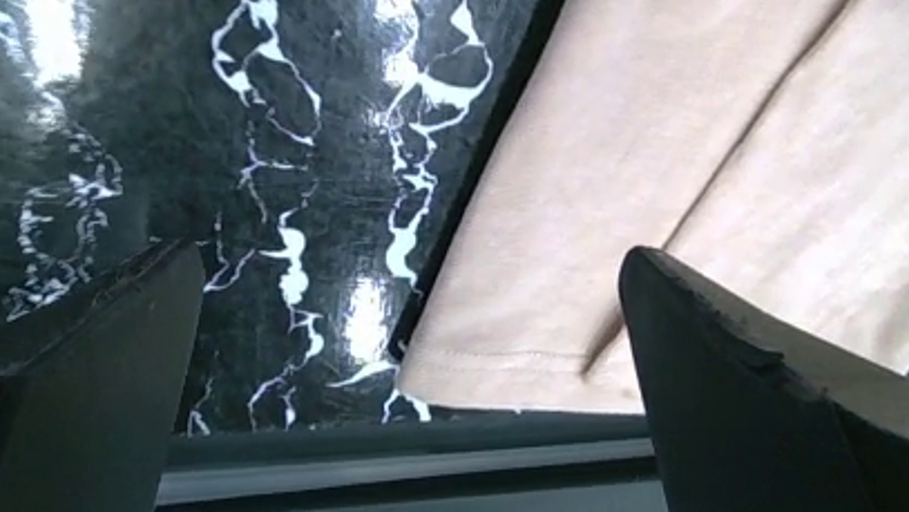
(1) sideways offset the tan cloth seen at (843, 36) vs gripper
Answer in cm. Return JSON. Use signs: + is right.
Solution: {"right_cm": 12.5}
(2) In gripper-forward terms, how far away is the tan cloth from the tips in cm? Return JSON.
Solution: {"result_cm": 11.0}
